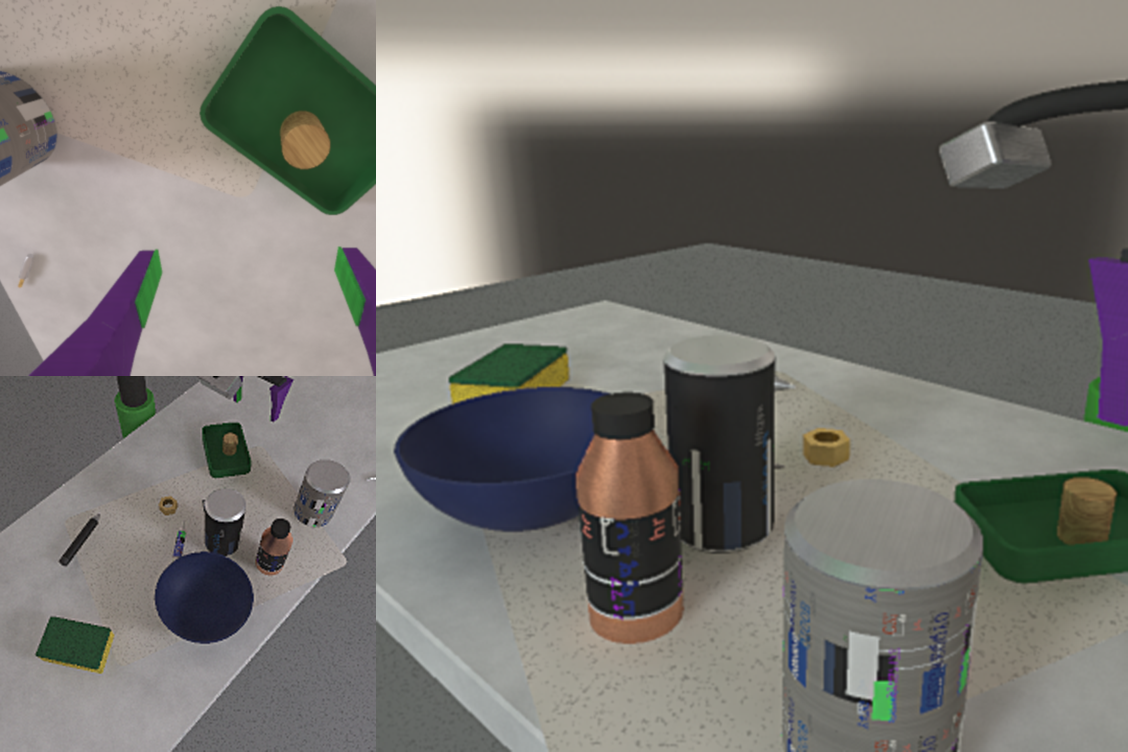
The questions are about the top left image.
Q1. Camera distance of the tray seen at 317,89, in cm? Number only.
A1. 19.0

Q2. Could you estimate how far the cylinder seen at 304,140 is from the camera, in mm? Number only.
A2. 174

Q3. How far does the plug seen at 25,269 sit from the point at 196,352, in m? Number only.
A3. 0.204

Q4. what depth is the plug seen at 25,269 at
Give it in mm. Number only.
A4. 331

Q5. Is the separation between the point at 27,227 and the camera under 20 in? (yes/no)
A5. Yes

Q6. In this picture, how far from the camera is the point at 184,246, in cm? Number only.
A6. 28.3

